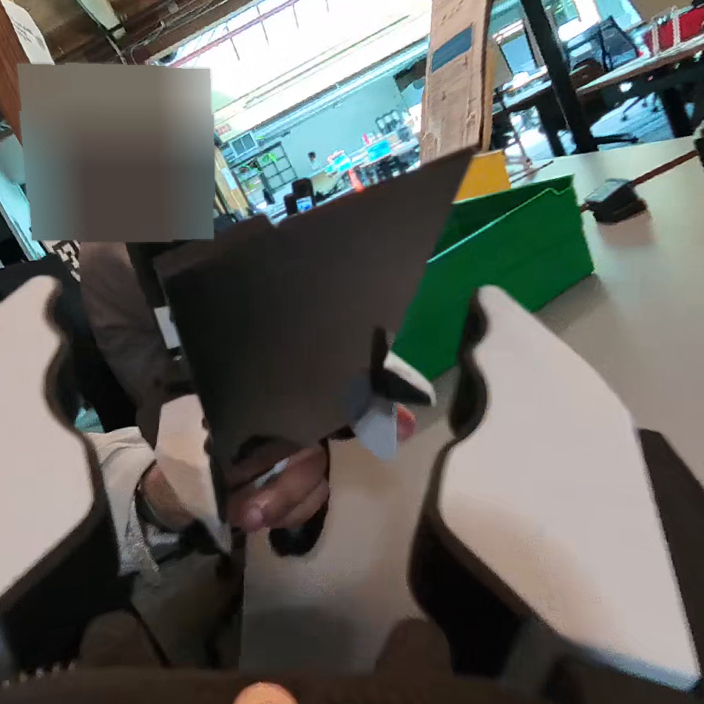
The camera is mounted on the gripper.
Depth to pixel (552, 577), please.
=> 7.3 cm
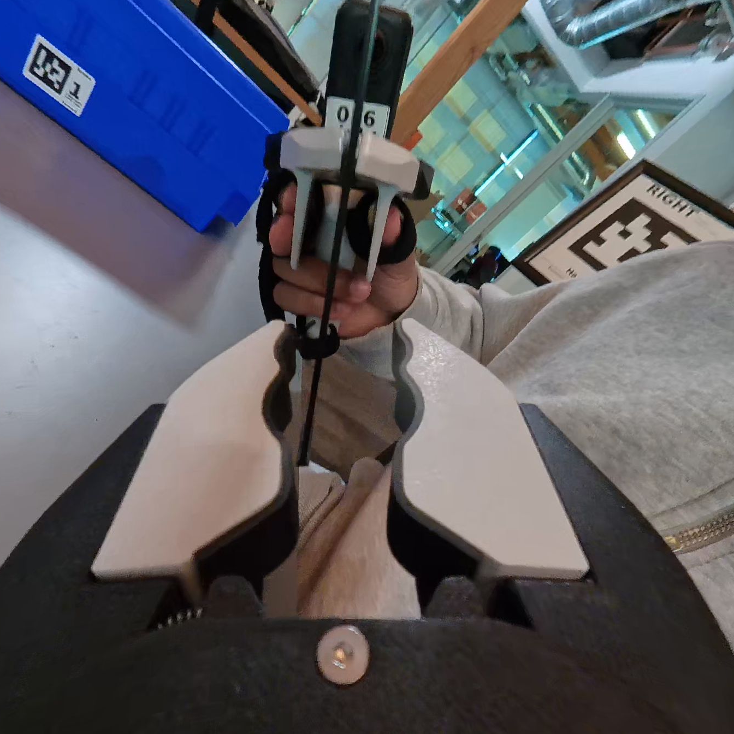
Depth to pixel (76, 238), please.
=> 24.0 cm
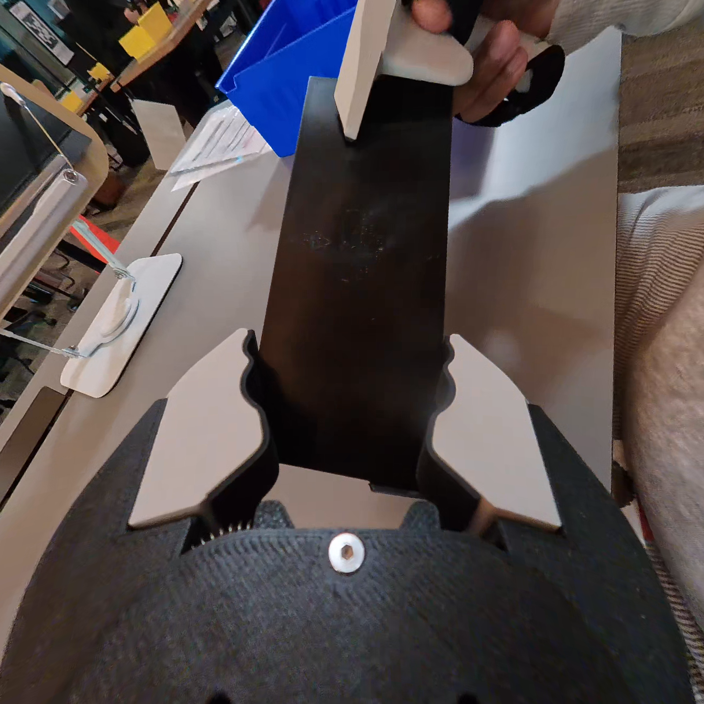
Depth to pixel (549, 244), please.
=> 20.0 cm
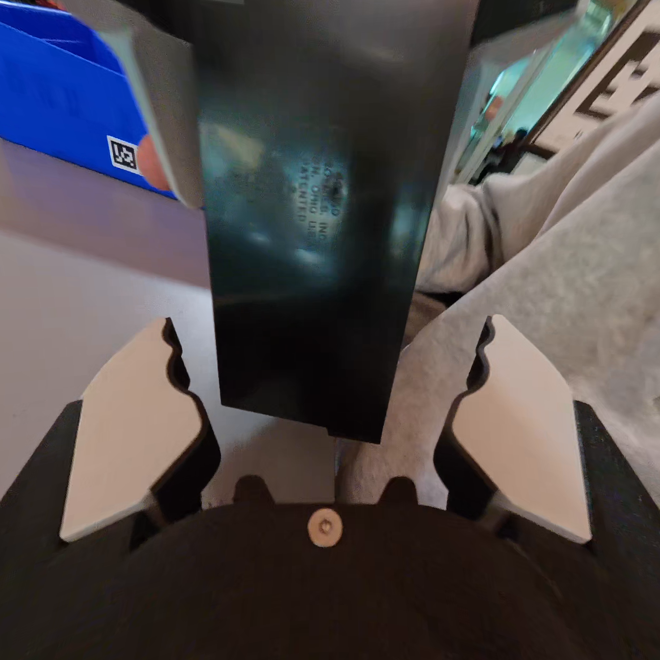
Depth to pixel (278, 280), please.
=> 10.3 cm
